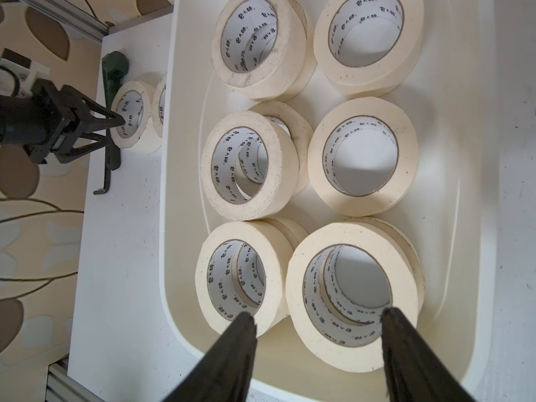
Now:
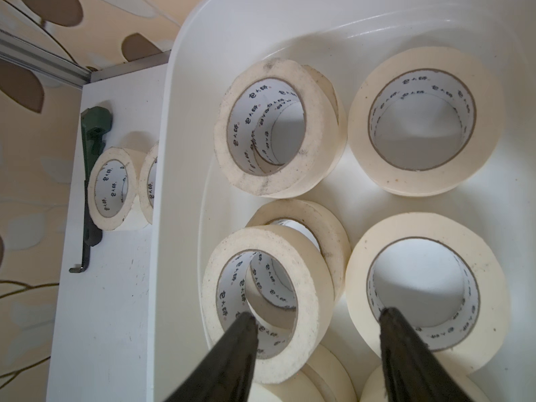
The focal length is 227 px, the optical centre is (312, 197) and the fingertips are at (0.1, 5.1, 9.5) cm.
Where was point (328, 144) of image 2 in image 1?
[295, 46]
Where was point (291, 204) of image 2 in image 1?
[270, 104]
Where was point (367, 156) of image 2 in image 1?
[327, 61]
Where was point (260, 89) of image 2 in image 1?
[247, 10]
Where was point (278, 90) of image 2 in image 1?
[261, 12]
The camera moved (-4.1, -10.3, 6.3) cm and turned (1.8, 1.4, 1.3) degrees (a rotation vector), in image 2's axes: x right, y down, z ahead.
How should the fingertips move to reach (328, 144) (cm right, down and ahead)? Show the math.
In image 1: (295, 46)
Lens distortion: small, but non-square pixels can throw off triangulation
Depth by eye ≈ 18.9 cm
Right of the camera ≈ 1.3 cm
Down from the camera ≈ -4.1 cm
From the fingertips = (right, down, depth) - fingertips = (1.3, -4.1, 18.9) - (0.1, 5.1, 9.5) = (1.2, -9.2, 9.4) cm
Between the fingers? no
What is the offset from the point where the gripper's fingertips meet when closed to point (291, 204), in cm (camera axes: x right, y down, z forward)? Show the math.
In image 1: (270, 104)
Lens distortion: small, but non-square pixels can throw off triangulation
Depth by eye ≈ 22.0 cm
Right of the camera = (x - centre x) * depth / focal length = (291 - 312) * 22.0 / 227 = -2.0 cm
Down from the camera = (y - centre y) * depth / focal length = (204 - 197) * 22.0 / 227 = 0.7 cm
From the fingertips = (right, down, depth) - fingertips = (-2.0, 0.7, 22.0) - (0.1, 5.1, 9.5) = (-2.1, -4.4, 12.5) cm
Between the fingers? no
